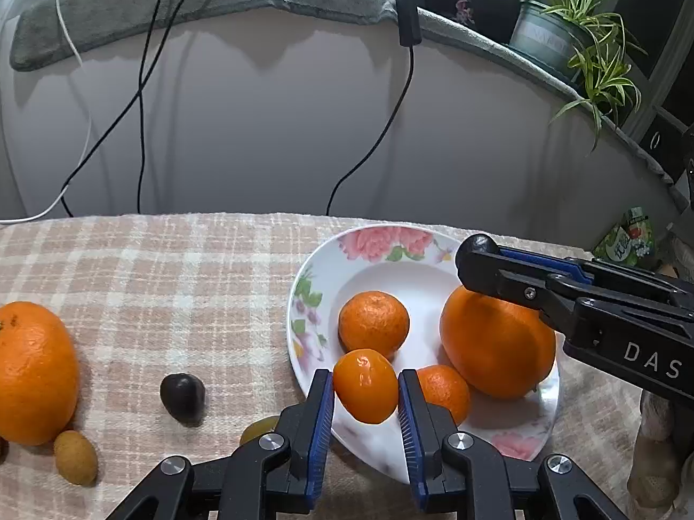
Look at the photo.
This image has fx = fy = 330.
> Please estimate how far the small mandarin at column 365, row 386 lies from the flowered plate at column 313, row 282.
Approximately 8.6 cm
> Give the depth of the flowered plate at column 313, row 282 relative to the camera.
Approximately 18.2 cm
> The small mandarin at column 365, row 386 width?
Approximately 2.2 cm
